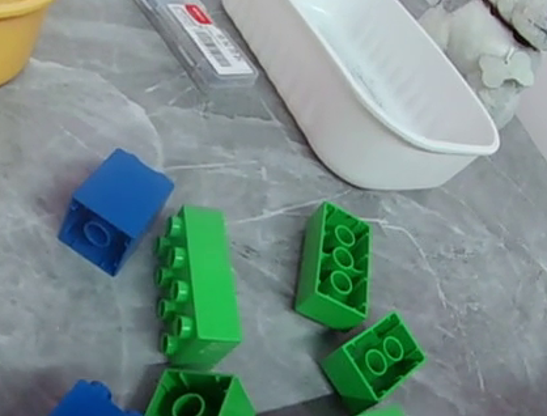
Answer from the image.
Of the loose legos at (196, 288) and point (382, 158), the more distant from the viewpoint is point (382, 158).
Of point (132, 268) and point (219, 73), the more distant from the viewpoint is point (219, 73).
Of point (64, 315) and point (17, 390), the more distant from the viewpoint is point (64, 315).
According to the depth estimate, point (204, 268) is 0.222 m from the camera.
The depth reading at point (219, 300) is 0.216 m.
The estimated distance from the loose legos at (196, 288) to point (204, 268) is 0.011 m.
